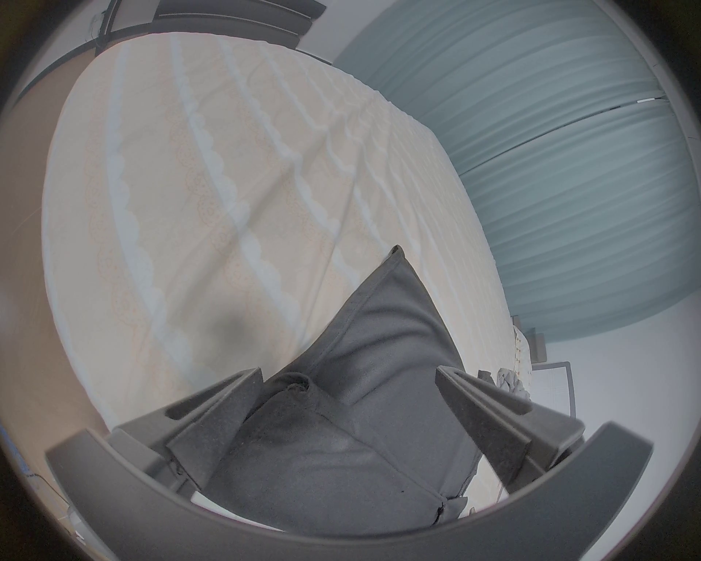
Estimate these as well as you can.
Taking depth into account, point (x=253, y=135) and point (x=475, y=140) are 154.3 cm apart.
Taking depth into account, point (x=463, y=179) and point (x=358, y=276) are 149.7 cm apart.
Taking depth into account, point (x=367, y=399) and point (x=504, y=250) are 163.8 cm apart.
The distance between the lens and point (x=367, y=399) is 16.3 cm.
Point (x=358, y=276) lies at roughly 19.6 cm from the camera.
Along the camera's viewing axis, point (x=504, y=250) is 122.2 cm out.
